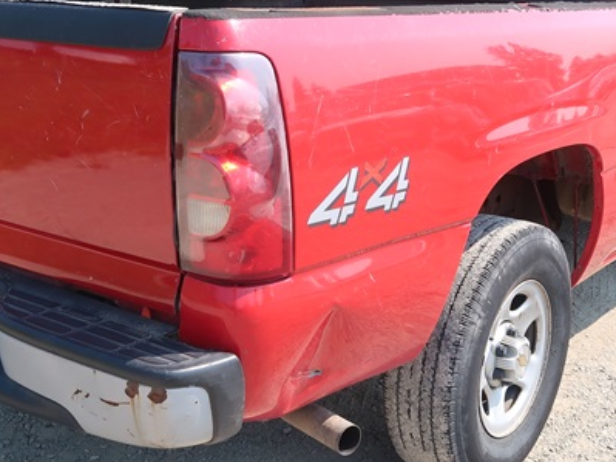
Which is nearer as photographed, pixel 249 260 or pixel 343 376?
pixel 249 260

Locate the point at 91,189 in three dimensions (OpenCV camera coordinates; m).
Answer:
(-0.50, -0.10, 2.12)

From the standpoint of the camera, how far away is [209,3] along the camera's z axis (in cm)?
440

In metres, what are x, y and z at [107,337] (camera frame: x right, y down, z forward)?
(-0.45, 0.24, 2.04)

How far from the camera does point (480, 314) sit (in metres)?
2.64

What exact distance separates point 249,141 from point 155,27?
1.05 feet

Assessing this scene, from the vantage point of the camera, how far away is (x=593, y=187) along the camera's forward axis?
128 inches

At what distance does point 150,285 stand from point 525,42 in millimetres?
1307

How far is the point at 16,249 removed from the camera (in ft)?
7.73

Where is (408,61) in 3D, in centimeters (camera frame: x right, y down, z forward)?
(24, -41, 222)

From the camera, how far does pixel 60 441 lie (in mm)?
3185

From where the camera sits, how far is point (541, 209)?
363 centimetres

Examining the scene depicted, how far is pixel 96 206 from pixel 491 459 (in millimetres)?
1513

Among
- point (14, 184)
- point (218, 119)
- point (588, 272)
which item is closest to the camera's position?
point (218, 119)

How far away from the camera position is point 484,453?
9.30 ft

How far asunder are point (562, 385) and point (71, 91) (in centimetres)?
246

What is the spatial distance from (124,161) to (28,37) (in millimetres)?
395

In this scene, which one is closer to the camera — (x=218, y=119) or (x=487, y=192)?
(x=218, y=119)

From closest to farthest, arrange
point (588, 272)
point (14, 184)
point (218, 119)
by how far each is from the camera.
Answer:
point (218, 119) → point (14, 184) → point (588, 272)

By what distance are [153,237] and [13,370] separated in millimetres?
481

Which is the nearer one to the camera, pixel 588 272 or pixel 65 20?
pixel 65 20

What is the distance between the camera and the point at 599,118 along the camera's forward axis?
3043mm

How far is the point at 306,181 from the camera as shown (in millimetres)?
1991
